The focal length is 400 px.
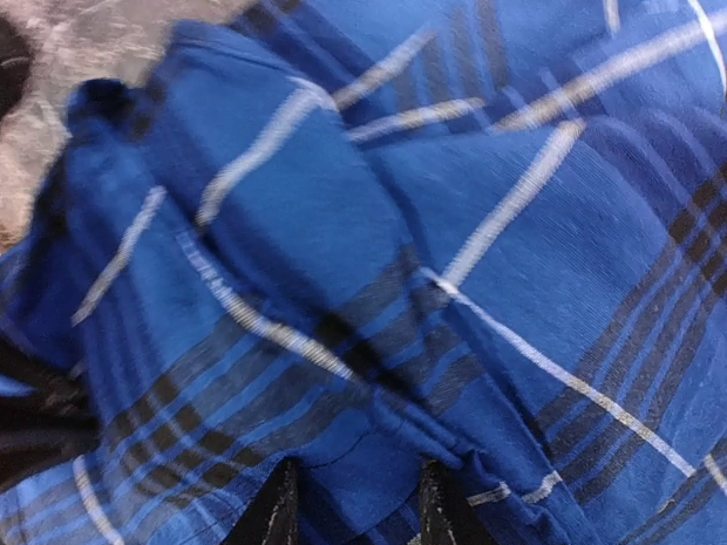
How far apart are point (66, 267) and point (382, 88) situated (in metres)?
0.119

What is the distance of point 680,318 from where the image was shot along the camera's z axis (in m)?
0.079

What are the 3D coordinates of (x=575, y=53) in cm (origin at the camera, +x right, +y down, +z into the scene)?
(5.7, -5.9, 8.6)

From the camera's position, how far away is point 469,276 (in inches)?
3.42

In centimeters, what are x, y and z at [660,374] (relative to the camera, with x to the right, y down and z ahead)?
(7.4, 2.5, 7.9)

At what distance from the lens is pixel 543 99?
0.088 metres

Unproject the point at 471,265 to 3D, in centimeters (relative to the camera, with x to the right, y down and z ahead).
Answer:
(2.4, -0.2, 8.7)

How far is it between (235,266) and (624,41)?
0.120 metres

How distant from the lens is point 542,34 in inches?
3.54

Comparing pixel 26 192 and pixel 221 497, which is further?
pixel 26 192

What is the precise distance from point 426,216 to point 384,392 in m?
0.041

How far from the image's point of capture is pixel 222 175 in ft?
0.311

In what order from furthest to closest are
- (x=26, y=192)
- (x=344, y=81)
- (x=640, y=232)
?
(x=26, y=192) → (x=344, y=81) → (x=640, y=232)

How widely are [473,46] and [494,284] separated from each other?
0.213 ft

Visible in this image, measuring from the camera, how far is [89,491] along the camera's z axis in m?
0.110

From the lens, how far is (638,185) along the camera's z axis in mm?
80

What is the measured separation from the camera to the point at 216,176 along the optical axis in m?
0.095

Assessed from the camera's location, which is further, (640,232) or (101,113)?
(101,113)

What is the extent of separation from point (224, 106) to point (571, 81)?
0.298ft

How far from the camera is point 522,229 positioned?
84mm

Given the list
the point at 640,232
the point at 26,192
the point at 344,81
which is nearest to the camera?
the point at 640,232

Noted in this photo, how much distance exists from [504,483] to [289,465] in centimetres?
5.2

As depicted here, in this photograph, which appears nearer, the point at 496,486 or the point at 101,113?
the point at 496,486
